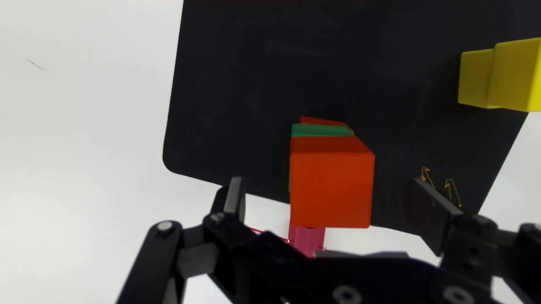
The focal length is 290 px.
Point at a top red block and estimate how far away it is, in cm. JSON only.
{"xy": [334, 186], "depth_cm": 17.7}
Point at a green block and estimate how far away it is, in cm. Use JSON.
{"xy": [321, 130], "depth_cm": 24.1}
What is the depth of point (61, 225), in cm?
39.0
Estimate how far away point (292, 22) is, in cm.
29.5
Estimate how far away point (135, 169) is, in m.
0.358
